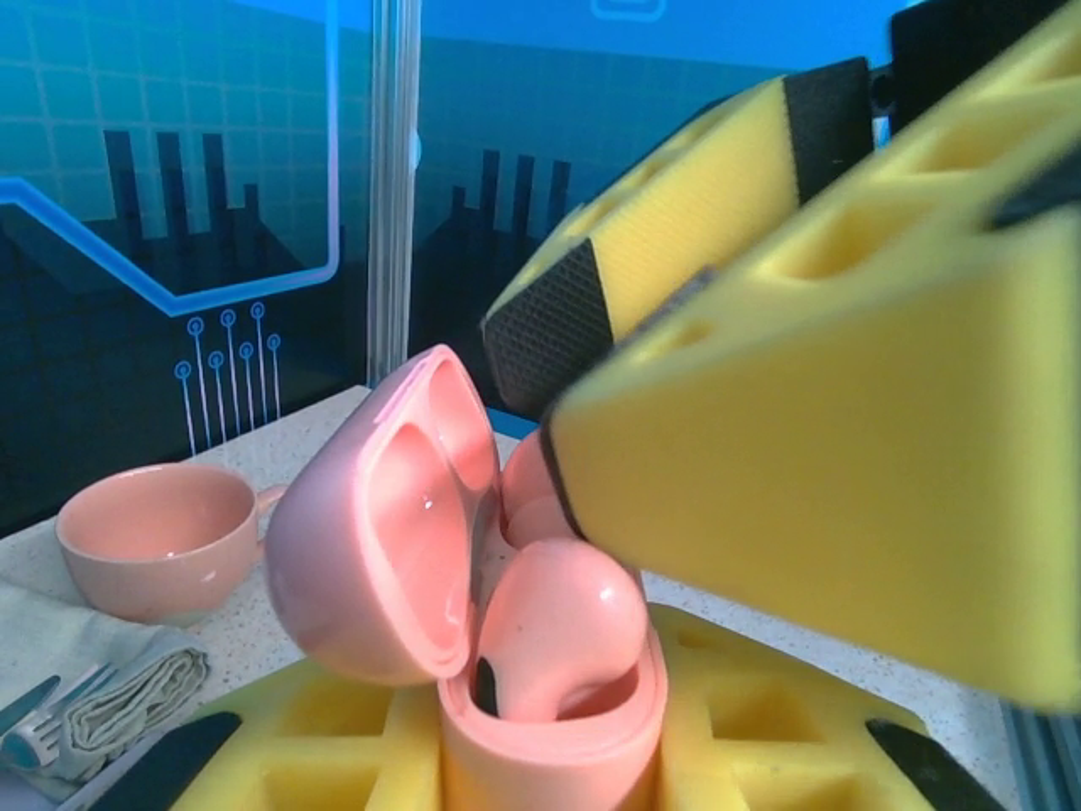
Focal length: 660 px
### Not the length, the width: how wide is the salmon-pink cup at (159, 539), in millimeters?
122 mm

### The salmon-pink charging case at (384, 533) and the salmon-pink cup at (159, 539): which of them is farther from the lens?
The salmon-pink cup

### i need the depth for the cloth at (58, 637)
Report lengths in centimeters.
39 cm

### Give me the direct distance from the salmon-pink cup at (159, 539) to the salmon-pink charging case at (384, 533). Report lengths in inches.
20 in

